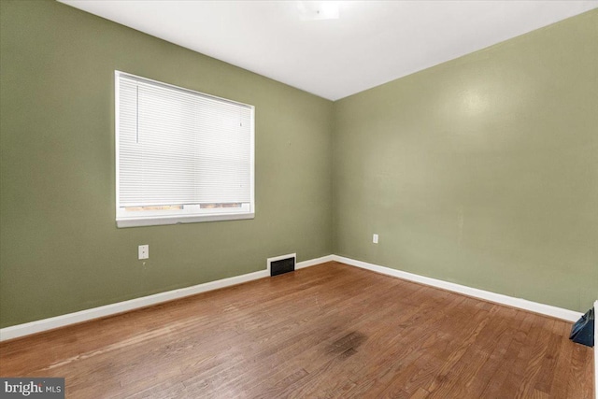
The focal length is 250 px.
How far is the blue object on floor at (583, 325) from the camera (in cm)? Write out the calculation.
Edge pixels: (592, 307), (591, 347)
True size ≈ 27.8 cm
Size in pixels = √((592 - 591)² + (347 - 307)²) = 40 px
Distance from the camera = focal length · true size / size in pixels = 250 · 27.8 / 40 = 173.8 cm
